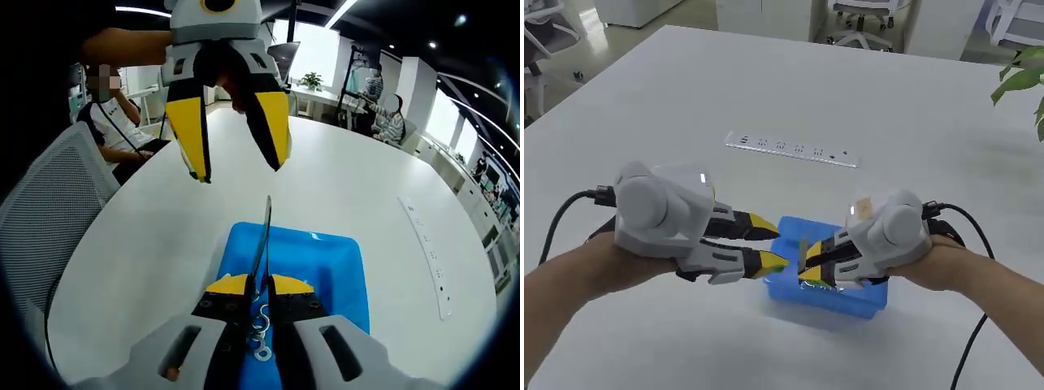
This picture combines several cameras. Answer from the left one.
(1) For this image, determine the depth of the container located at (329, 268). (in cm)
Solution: 16.9
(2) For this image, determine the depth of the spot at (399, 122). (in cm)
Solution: 133.8
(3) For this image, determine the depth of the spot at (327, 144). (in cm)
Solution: 46.3
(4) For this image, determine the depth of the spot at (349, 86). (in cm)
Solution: 133.8
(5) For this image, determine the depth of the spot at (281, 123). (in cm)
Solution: 8.9
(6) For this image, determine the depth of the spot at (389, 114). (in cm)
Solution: 143.3
